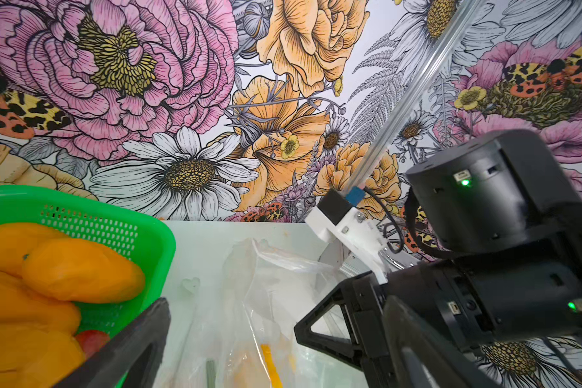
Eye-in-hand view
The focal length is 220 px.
Report fingertip-to-big mango at (75, 269) range.
=> About 28.6 centimeters.
